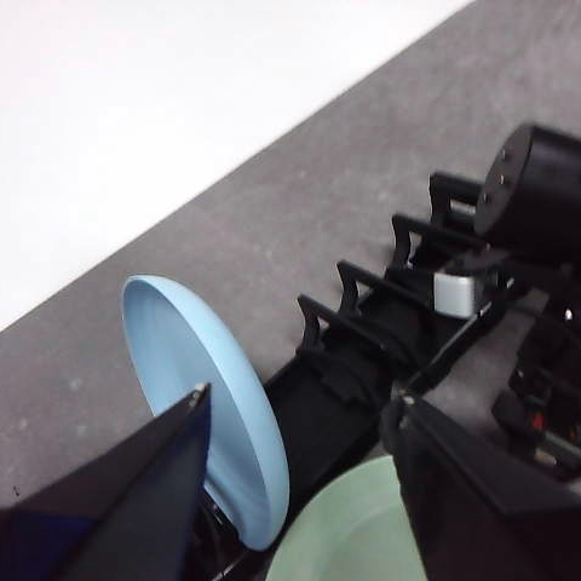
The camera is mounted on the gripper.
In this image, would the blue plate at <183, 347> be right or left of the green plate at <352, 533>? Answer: left
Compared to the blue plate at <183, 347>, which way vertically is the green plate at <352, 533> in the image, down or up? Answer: down
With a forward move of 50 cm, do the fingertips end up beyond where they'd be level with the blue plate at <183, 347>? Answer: yes
